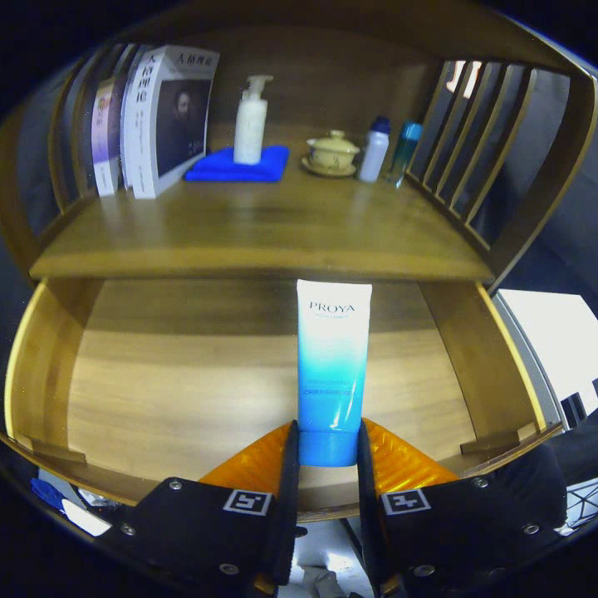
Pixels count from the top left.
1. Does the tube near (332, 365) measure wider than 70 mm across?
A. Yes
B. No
B.
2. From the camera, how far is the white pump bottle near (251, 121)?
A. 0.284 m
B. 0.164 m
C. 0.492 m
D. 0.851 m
A.
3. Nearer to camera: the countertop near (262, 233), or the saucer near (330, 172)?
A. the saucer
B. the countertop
B.
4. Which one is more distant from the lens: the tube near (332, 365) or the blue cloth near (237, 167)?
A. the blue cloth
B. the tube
A.
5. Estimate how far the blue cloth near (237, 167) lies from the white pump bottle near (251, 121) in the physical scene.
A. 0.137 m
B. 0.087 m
B.
